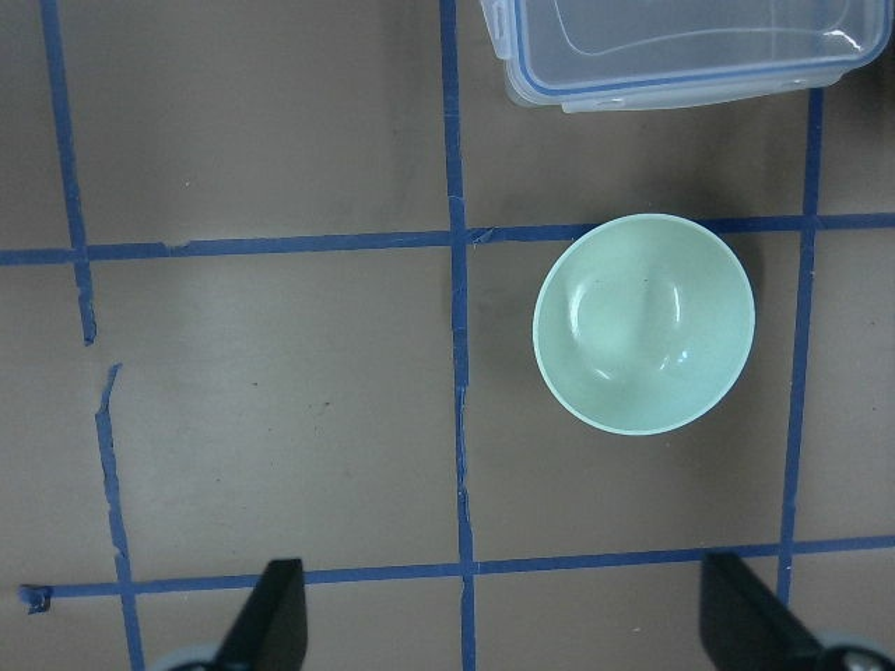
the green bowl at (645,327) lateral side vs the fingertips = right
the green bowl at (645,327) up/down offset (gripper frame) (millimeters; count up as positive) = 31
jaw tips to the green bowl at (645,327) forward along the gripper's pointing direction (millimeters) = 293
